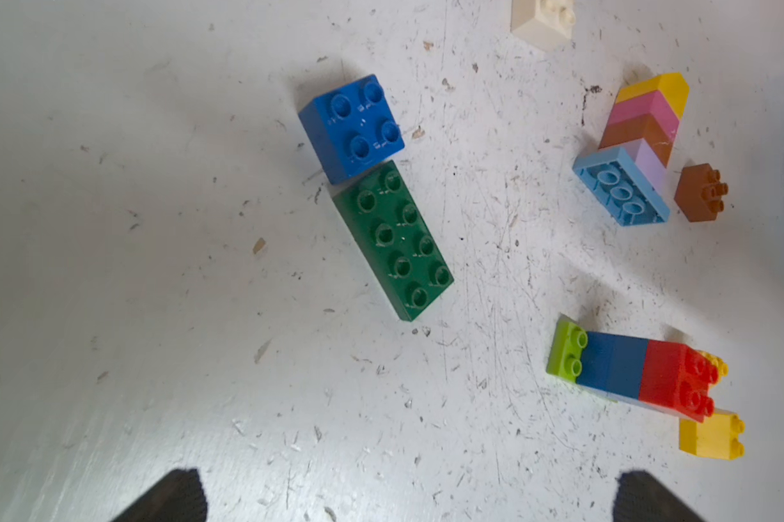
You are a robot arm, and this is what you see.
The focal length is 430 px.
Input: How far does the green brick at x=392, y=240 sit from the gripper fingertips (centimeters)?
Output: approx. 10.8 cm
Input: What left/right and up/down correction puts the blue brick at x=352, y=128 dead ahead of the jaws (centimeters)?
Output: left by 2.3 cm / up by 5.2 cm
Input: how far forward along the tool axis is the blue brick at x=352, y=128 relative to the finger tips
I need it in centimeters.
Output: approx. 11.3 cm
